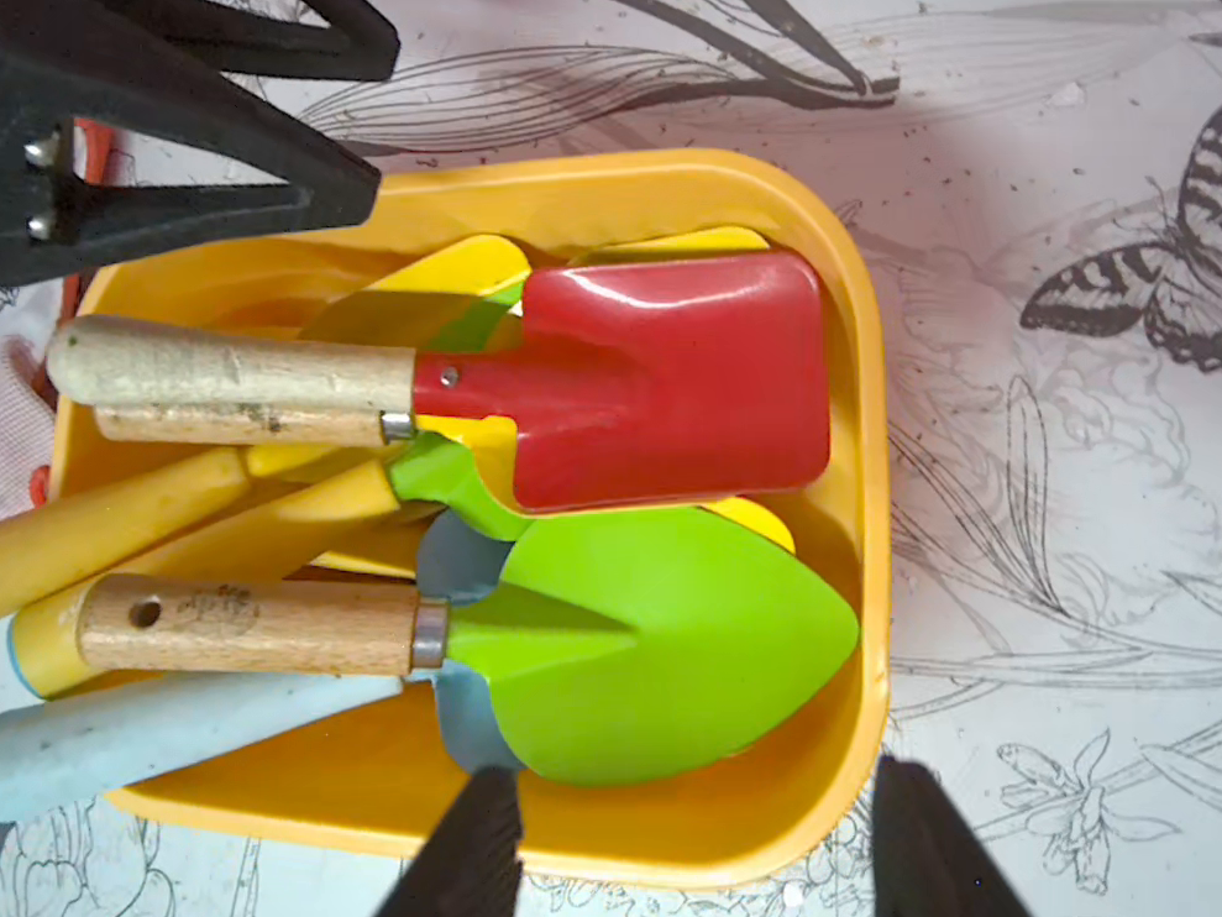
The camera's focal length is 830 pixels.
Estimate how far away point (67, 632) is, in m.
0.211
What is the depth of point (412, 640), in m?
0.207
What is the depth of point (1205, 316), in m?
0.237
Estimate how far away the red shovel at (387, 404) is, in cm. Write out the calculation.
True size ~ 19.1 cm
Edges: (107, 429), (825, 366)
Apparent size = sqrt((825 - 107)**2 + (429 - 366)**2) = 721 px
Depth = focal length * true size / apparent size = 830 * 19.1 / 721 = 22.0 cm
